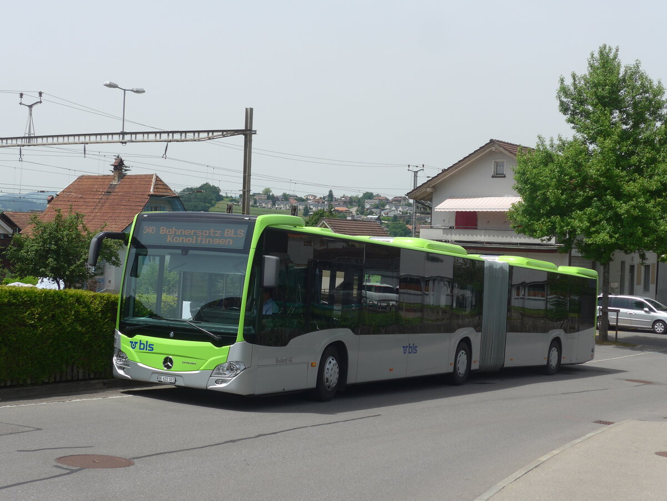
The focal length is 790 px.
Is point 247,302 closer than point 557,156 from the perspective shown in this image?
Yes

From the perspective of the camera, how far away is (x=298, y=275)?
1230 cm

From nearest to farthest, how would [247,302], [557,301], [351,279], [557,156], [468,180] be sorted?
[247,302] < [351,279] < [557,301] < [557,156] < [468,180]

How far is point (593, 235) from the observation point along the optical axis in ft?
103

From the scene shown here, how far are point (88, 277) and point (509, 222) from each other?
25754mm

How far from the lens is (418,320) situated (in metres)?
15.9

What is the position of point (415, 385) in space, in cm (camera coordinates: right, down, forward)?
(182, 299, 1758)

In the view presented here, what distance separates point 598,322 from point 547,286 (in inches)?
689

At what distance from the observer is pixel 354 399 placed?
1422cm

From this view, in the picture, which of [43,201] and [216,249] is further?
[43,201]

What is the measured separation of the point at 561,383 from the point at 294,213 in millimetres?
8024

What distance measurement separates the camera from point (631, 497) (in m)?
7.27

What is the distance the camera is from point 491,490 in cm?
729

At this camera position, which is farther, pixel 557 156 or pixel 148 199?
pixel 148 199

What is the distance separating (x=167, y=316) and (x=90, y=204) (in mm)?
51917

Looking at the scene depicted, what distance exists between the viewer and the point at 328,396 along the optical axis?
13188mm

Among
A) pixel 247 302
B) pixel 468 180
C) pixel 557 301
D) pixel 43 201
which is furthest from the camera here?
pixel 43 201

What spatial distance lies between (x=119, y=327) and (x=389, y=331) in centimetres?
510

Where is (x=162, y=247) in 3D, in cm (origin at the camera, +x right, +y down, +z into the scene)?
(-261, -4, 1206)

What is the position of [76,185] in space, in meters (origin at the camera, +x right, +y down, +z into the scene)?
(-20.74, -5.28, 64.00)

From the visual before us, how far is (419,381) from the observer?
18.5 m

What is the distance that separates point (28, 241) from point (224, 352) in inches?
1361

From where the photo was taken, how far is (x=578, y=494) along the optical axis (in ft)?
24.1
